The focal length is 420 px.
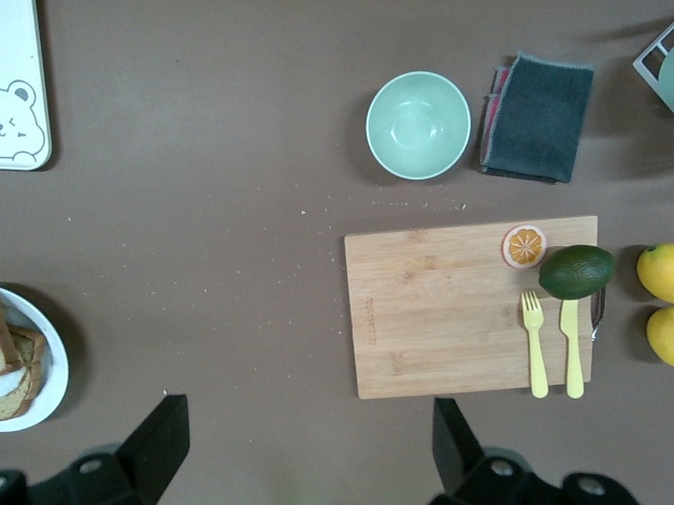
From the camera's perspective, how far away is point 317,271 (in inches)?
22.33

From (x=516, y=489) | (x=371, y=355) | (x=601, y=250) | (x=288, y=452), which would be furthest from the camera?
(x=288, y=452)

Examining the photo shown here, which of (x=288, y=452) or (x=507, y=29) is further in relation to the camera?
(x=288, y=452)

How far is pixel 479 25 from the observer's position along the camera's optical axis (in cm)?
49.9

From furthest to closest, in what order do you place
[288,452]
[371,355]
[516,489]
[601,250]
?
[288,452] > [371,355] > [601,250] > [516,489]

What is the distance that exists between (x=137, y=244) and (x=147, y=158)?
0.118 m

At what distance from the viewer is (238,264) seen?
57.0cm

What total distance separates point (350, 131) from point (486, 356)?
0.354 meters

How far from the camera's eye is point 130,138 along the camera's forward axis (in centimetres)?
54.1

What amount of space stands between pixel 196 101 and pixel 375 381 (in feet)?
1.456

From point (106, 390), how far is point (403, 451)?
17.87 inches

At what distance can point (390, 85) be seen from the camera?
1.557 feet

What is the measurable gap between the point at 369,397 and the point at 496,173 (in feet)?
1.148

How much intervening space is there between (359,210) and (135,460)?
45.8 cm

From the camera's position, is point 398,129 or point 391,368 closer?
point 398,129

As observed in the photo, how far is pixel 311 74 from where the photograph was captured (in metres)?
0.518

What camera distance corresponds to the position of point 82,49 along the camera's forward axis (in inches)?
20.58

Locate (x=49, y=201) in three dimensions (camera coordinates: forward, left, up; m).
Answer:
(0.563, 0.388, 0.069)

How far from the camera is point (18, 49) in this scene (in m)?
0.520

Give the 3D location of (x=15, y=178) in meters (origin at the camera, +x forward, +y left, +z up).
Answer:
(0.559, 0.431, 0.099)

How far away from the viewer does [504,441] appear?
0.609 m

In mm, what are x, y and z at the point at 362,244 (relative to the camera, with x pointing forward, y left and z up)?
(545, -34, 10)

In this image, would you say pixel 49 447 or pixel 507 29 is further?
pixel 49 447
